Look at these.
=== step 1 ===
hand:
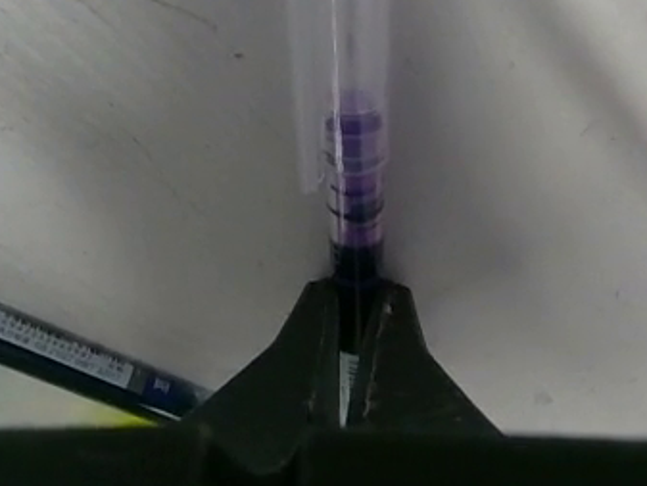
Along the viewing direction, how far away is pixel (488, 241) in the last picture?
roughly 5.6 inches
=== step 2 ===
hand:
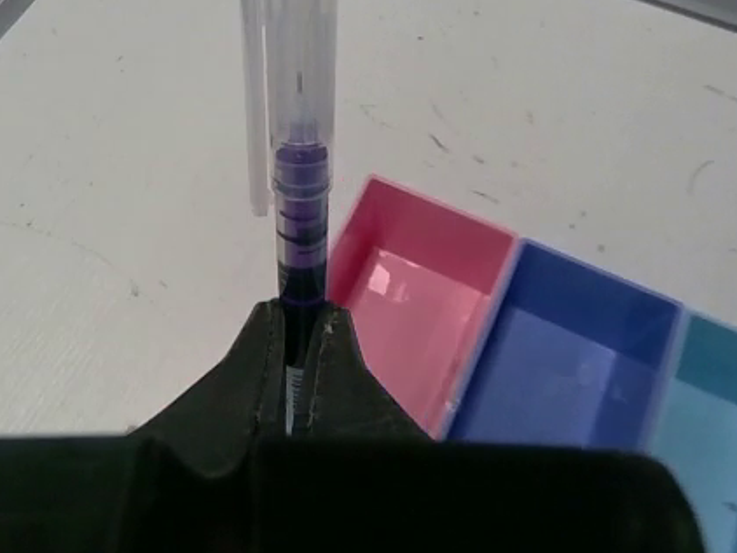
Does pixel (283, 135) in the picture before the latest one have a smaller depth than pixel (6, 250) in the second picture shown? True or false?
true
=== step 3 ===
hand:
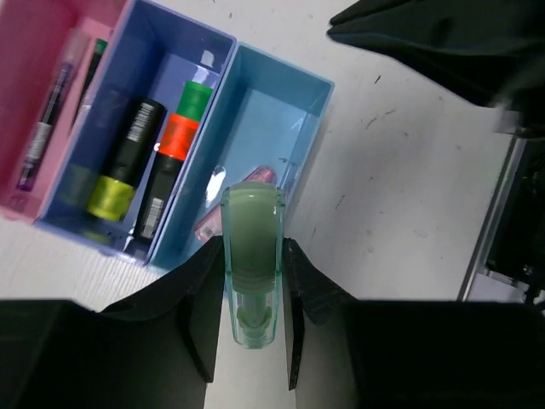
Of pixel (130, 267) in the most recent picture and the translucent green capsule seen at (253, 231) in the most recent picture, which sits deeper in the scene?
pixel (130, 267) in the most recent picture
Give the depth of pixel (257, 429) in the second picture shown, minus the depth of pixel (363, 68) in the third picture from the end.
-1.5 inches
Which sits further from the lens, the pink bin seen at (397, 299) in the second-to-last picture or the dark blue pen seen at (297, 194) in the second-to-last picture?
the pink bin
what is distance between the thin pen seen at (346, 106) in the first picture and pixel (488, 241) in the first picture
roughly 1.6 inches
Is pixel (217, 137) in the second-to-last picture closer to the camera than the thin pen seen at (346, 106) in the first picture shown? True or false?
false
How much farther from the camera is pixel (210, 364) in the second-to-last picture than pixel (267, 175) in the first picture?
8.5 inches
